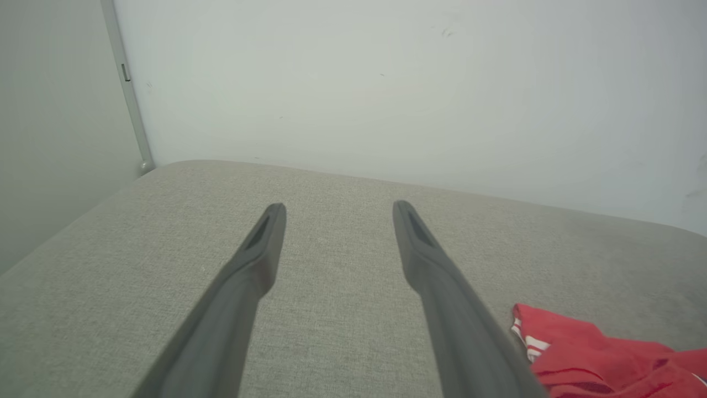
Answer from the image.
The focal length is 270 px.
### How much distance separates the camera from the point at (201, 61)?
Options: 22.7 in | 35.3 in | 55.0 in | 14.6 in
22.7 in

### Please report the distance between the lens and the point at (542, 93).
Options: 13.5 in | 21.7 in
21.7 in

### Out of the point at (90, 82) and the point at (484, 221), which is closer in?
Options: the point at (484, 221) | the point at (90, 82)
the point at (484, 221)

### checking depth order, the point at (560, 224) or the point at (319, 160) nearer the camera?
Options: the point at (319, 160) | the point at (560, 224)
the point at (560, 224)

### The point at (133, 221) — depth?
Options: 12.7 in | 21.5 in
12.7 in

### Say how far the point at (319, 160) is from the point at (90, 82).
Options: 19.0 in | 32.8 in | 11.0 in
19.0 in

